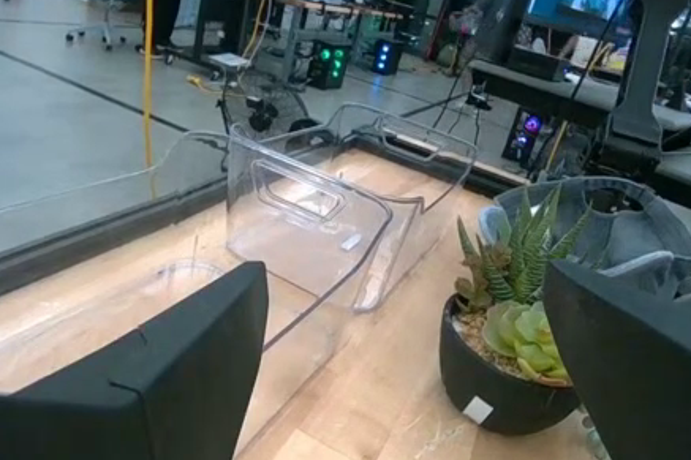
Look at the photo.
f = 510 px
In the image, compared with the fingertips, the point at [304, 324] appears lower.
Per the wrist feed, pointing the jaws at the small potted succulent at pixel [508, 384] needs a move down.
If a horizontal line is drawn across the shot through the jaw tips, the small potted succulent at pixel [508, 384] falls below it.
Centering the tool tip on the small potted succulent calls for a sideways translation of 7.8 centimeters to the right.
